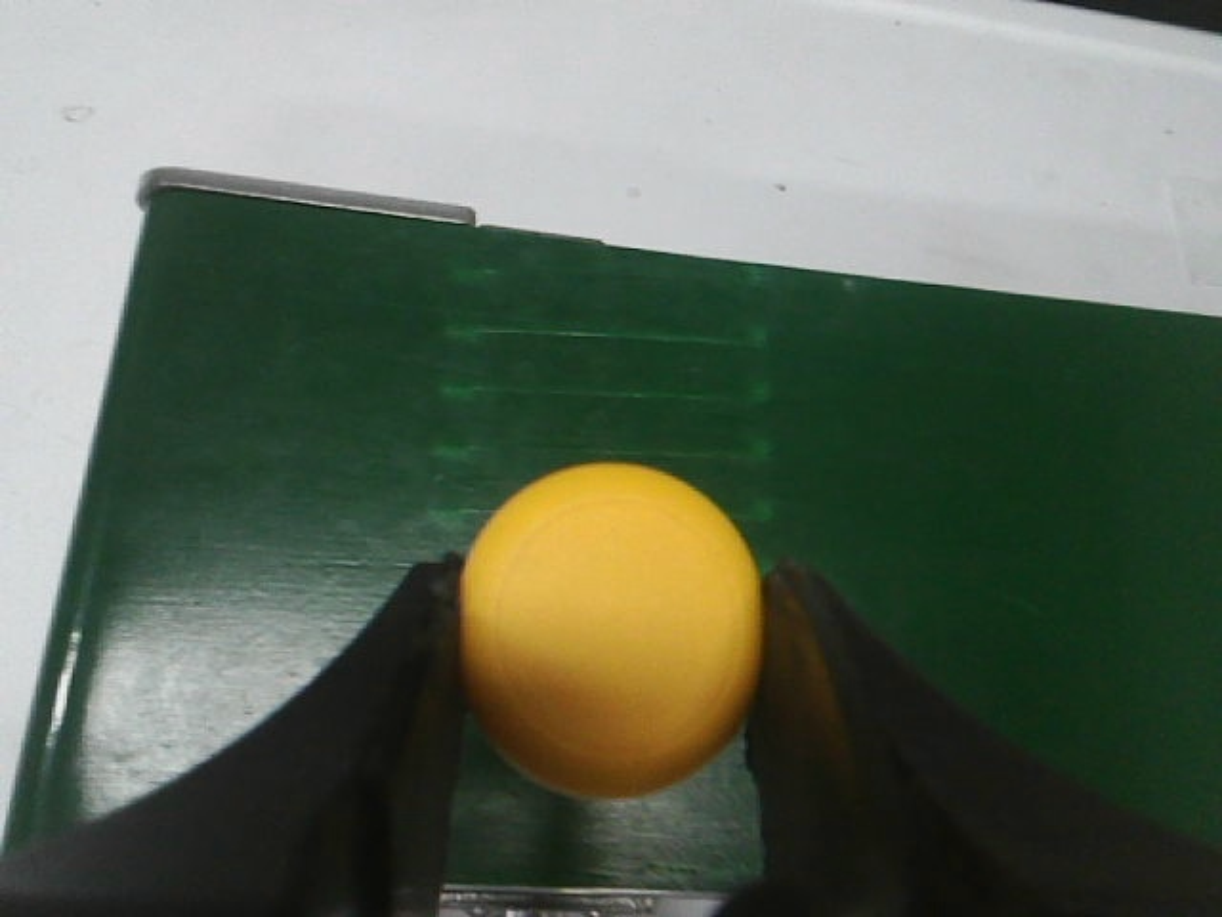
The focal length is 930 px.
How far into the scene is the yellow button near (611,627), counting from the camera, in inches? I'd estimate 4.4 in.
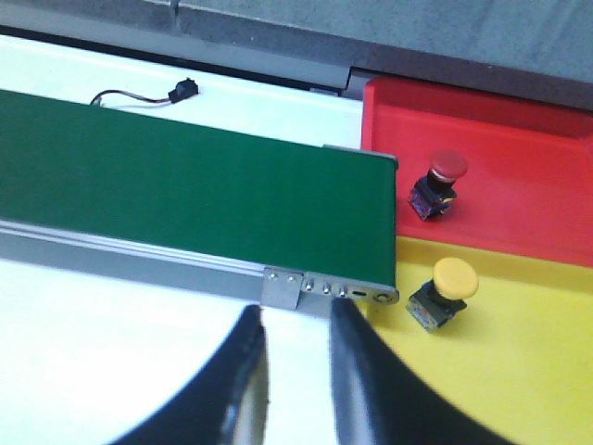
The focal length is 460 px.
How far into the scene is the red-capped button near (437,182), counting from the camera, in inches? I'd estimate 18.3 in.
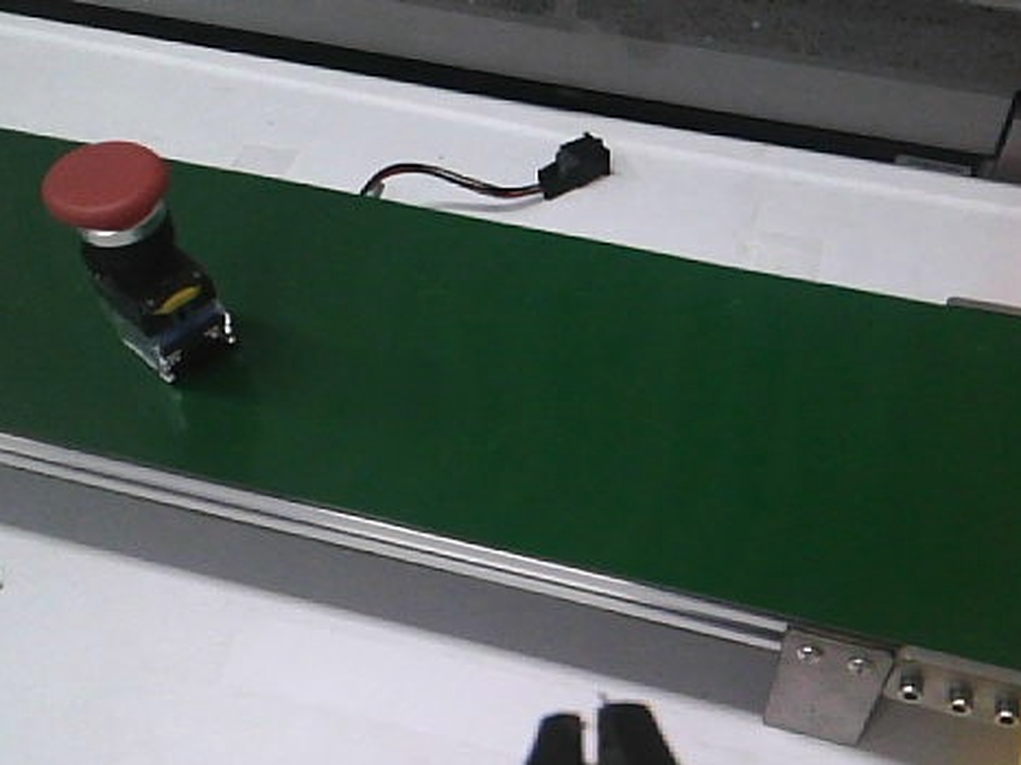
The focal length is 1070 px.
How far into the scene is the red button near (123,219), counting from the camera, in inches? I'd estimate 13.3 in.
